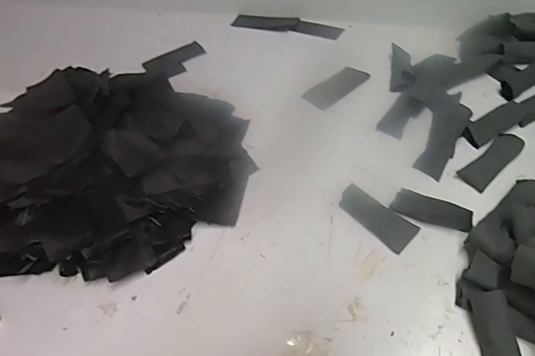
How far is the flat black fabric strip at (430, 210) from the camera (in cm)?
51.1
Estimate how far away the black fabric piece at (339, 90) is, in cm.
69.4
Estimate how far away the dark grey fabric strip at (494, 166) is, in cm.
55.4
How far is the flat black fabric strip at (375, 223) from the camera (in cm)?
51.2
